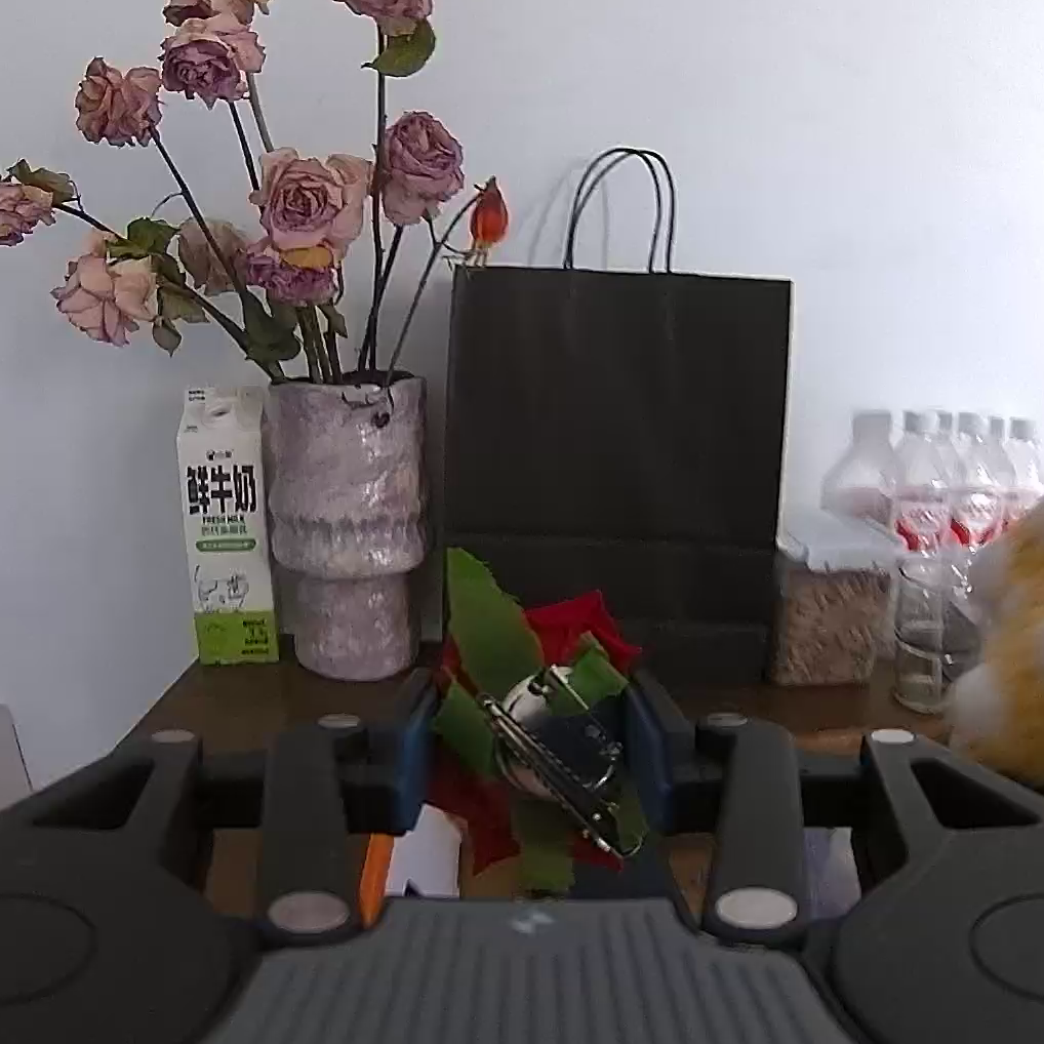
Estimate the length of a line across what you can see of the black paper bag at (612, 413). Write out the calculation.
Actual size ≈ 25.0 cm
Opposite edges: (447, 405), (783, 423)
Apparent size = √((783 - 447)² + (423 - 405)²) = 336 px
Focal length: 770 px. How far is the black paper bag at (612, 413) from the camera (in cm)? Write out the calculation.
Distance = focal length × actual size / apparent size = 770 × 25.0 / 336 = 57.3 cm
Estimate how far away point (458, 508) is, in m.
0.578
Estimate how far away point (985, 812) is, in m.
0.075
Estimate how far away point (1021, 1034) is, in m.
0.037
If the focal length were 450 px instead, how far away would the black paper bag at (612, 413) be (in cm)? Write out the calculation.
Distance = focal length × actual size / apparent size = 450 × 25.0 / 336 = 33.5 cm
